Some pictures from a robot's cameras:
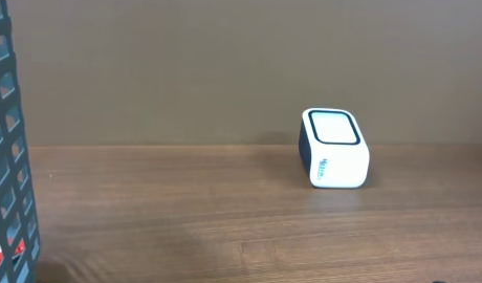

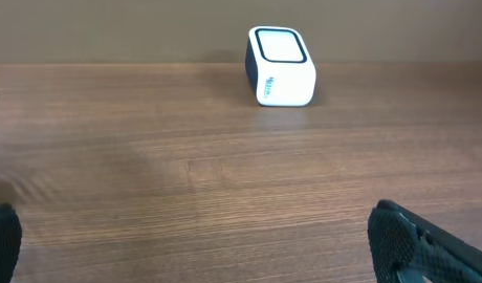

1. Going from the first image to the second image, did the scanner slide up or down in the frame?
up
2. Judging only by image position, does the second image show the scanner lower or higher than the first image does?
higher
